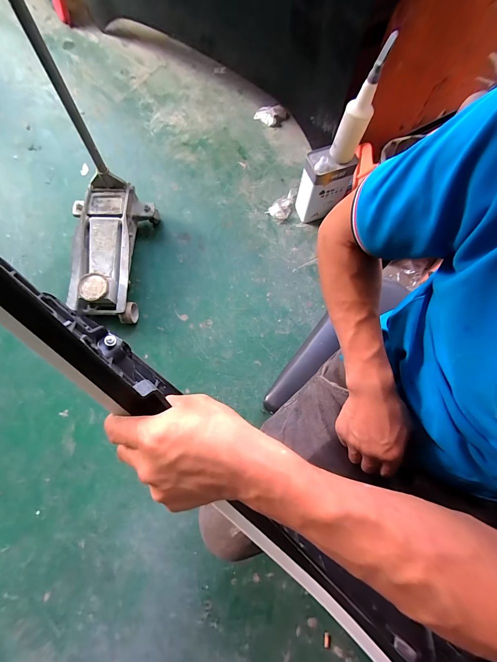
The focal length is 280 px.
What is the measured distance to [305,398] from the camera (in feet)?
1.557

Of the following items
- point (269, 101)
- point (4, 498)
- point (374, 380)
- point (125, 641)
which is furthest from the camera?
point (269, 101)

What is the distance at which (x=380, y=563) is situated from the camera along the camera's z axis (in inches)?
7.67

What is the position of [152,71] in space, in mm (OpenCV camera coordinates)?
(-483, -1309, 1420)

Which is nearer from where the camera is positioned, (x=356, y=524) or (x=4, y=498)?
(x=356, y=524)

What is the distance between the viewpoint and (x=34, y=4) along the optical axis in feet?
4.697

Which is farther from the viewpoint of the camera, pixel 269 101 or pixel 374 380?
pixel 269 101

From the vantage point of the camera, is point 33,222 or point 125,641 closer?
point 125,641

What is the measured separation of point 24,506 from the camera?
927 mm

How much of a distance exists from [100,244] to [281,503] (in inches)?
44.08

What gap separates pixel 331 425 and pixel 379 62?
871 millimetres

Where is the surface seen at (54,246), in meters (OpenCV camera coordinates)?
(-0.809, -0.354, 1.175)

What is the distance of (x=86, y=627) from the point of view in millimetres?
839

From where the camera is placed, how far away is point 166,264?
116.8cm

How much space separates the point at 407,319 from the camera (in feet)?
1.260

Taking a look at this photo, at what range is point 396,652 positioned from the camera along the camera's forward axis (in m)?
0.277

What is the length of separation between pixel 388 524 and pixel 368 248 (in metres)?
0.269

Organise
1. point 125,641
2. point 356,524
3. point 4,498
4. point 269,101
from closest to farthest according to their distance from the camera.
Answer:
point 356,524
point 125,641
point 4,498
point 269,101

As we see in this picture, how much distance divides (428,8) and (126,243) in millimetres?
1160

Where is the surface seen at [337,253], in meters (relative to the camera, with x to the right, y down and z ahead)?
(0.113, -0.099, 0.357)

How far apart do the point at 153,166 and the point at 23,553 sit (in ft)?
4.970

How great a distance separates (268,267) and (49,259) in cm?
89.2

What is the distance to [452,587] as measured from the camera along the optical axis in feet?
0.606
